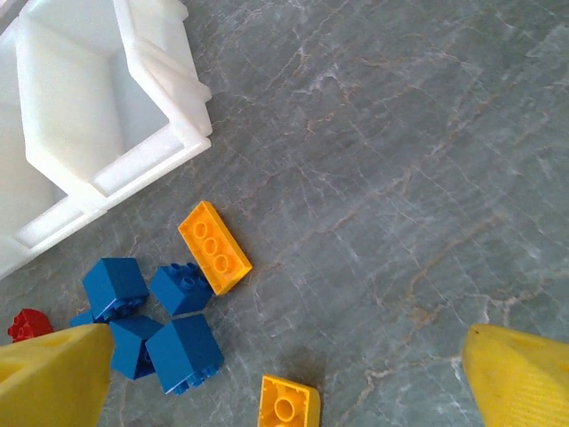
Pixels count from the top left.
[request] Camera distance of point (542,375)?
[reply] 6.6 centimetres.
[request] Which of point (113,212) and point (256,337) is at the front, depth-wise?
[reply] Point (256,337).
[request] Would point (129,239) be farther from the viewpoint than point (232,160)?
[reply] Yes.
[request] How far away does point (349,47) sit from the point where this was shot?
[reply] 23.2 centimetres.
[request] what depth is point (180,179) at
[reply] 29.3 centimetres.
